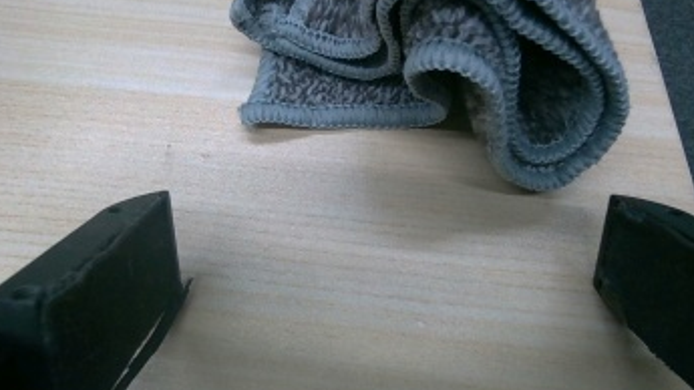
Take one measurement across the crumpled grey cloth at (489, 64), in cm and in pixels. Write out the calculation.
True size ≈ 8.5 cm
Edge pixels: (260, 64), (618, 64)
Size in pixels = 618 - 260 = 358 px
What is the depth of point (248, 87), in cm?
12.3
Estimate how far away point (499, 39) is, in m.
0.079
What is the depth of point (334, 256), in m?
0.101
